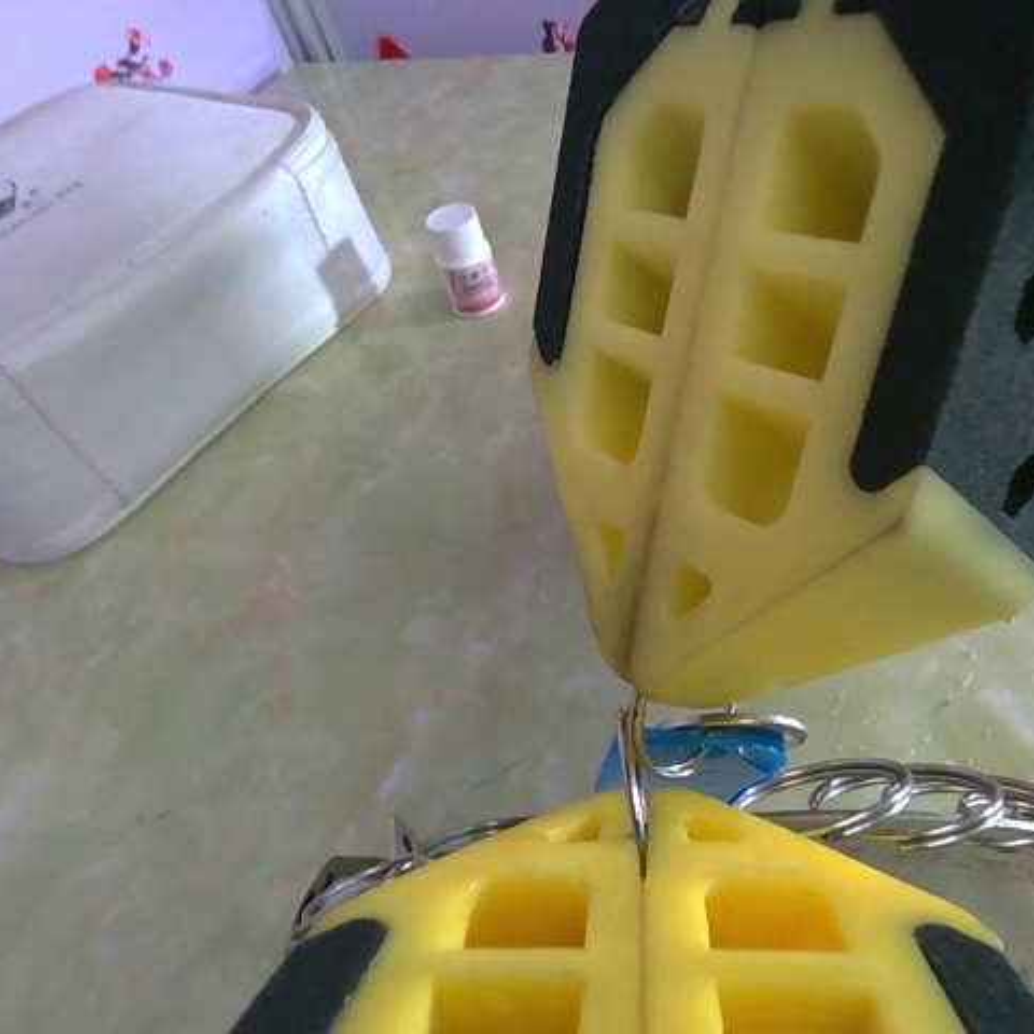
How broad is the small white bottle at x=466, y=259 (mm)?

For the small white bottle at x=466, y=259, the width is 27 millimeters.

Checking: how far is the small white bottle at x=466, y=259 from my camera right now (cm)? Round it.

The distance between the lens and the small white bottle at x=466, y=259 is 42 centimeters.

